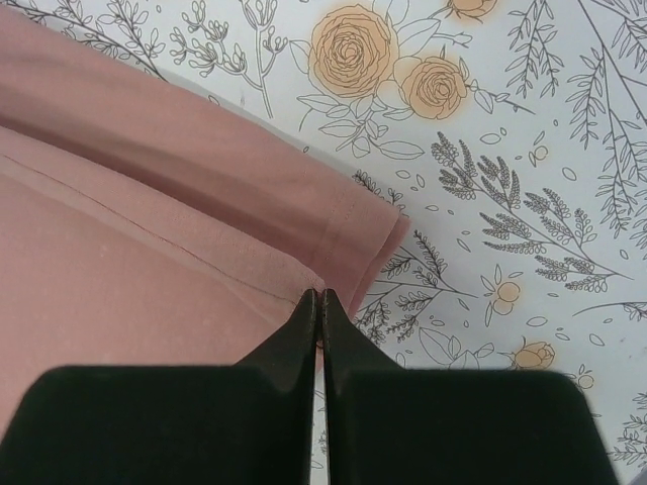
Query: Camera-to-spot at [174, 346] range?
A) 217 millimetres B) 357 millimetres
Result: A
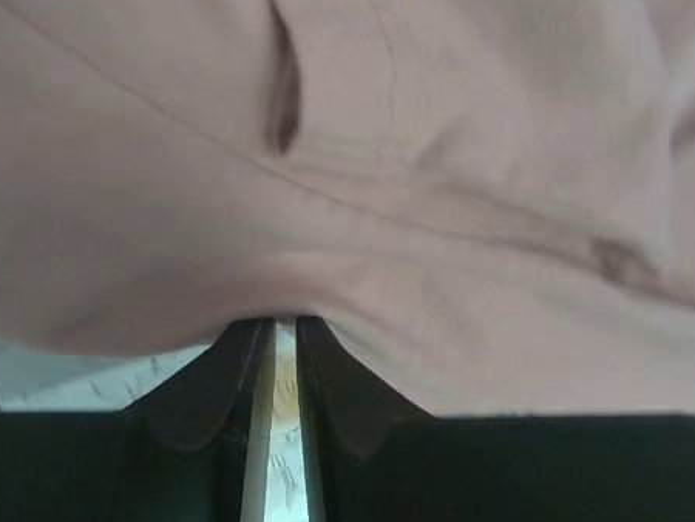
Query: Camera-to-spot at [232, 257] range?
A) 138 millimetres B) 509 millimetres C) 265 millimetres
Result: A
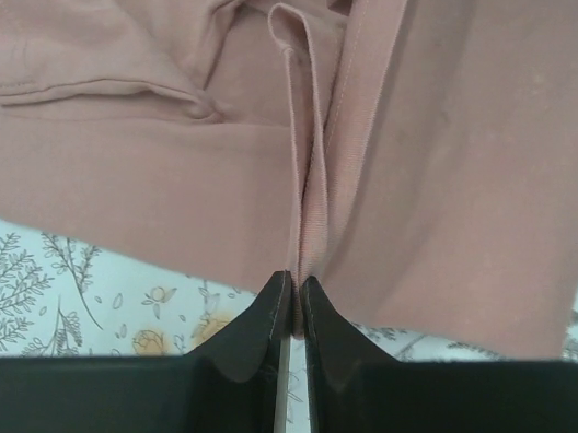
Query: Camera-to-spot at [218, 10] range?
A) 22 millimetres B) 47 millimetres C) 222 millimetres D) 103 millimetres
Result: C
